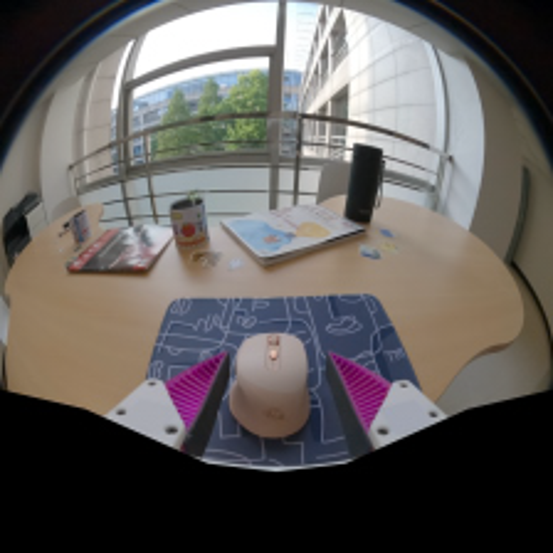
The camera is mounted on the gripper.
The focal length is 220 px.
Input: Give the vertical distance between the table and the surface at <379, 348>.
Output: Around 0 millimeters.
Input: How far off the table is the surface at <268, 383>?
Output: Around 53 millimeters.
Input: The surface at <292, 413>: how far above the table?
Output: Around 31 millimeters.
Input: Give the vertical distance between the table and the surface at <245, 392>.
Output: Around 44 millimeters.
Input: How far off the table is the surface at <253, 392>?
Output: Around 48 millimeters.
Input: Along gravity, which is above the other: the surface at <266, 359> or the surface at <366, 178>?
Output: The surface at <366, 178>.
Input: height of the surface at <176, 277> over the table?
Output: Around 0 millimeters.
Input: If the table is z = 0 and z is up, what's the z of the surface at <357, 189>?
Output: Around 91 millimeters.
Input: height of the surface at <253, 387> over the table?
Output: Around 50 millimeters.
